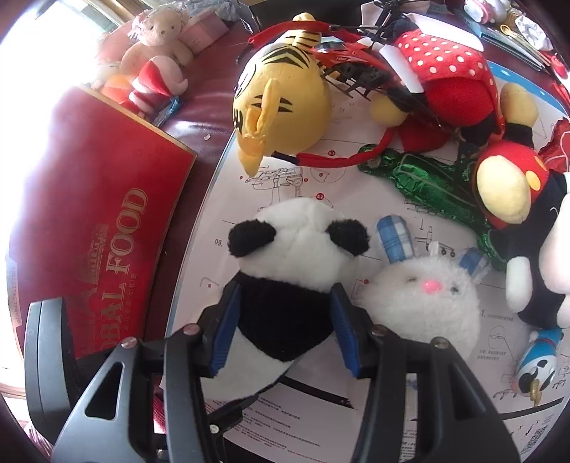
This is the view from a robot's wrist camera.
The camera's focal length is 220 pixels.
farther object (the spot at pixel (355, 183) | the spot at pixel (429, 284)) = spot at pixel (355, 183)
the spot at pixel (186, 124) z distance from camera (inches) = 13.3
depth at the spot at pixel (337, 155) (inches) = 7.8
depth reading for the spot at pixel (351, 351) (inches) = 2.9
